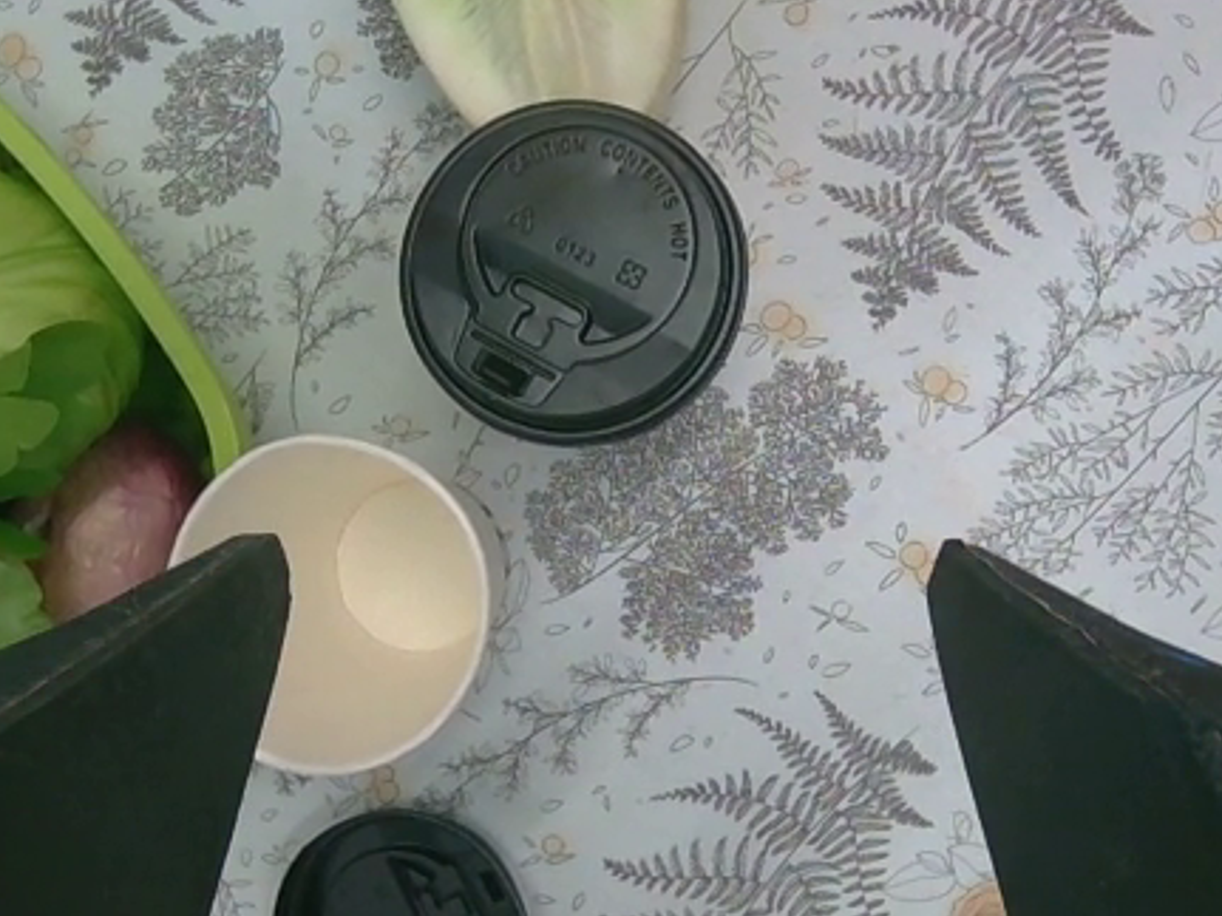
**Question:** I'd like to know the width of the lid at (574, 259).
**Answer:** 8.6 cm

